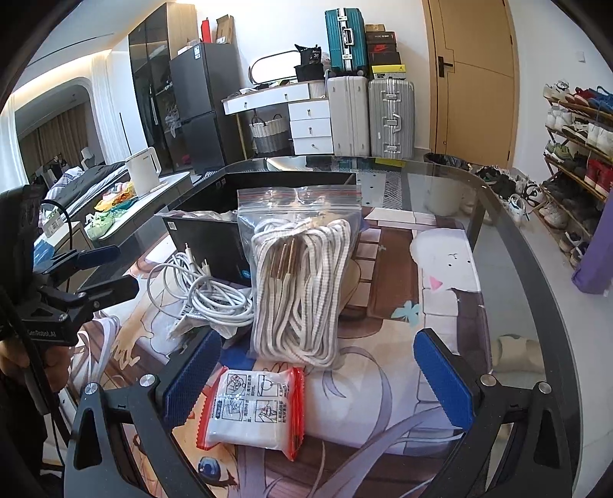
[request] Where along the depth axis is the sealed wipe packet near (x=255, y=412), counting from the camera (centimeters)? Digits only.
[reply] 11.2
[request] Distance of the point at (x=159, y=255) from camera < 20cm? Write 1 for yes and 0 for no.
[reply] 0
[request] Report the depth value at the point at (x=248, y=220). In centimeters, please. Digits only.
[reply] 14.6
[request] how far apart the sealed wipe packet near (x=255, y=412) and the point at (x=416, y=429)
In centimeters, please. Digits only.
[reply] 10.0
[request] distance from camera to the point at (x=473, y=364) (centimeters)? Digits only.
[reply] 13.9
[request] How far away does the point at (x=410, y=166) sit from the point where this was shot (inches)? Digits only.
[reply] 19.8
